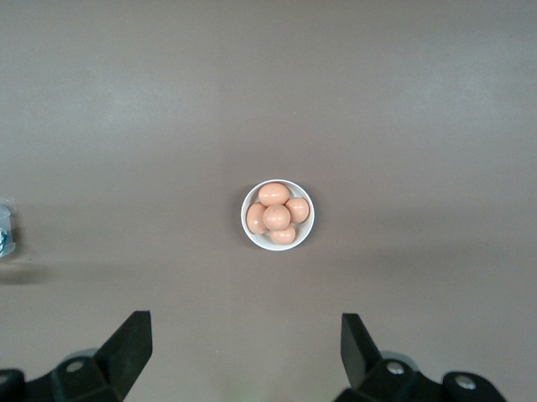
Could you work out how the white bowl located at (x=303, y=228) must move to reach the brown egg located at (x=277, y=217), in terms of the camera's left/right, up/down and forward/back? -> 44 mm to the left; 20 mm up; 38 mm back
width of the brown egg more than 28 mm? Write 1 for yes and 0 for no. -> 1
